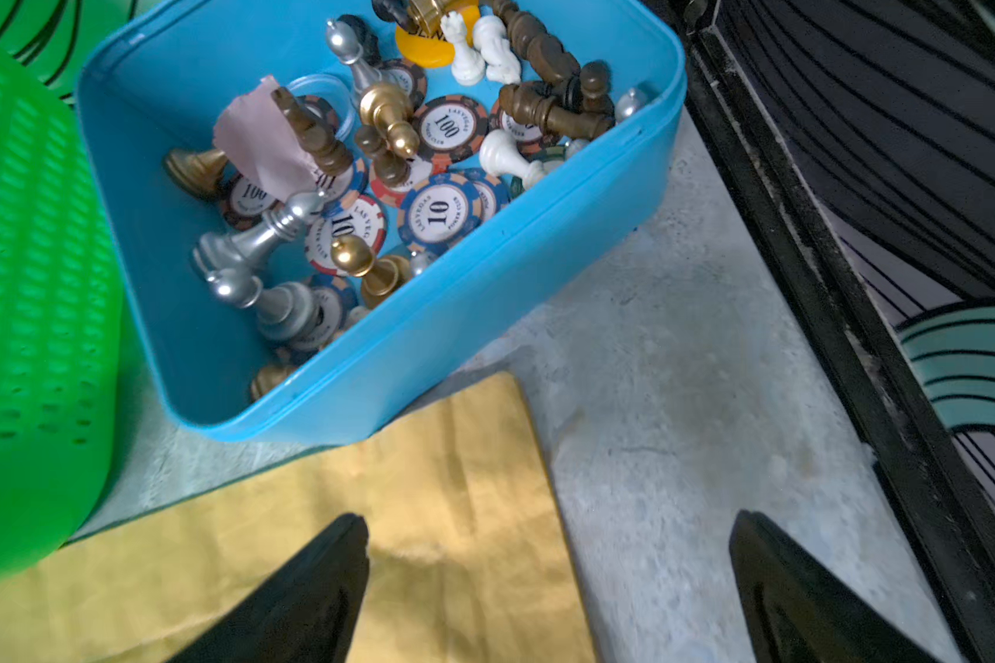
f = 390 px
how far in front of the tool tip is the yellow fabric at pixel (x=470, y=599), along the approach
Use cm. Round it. 2 centimetres
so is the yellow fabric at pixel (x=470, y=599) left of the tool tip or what yes
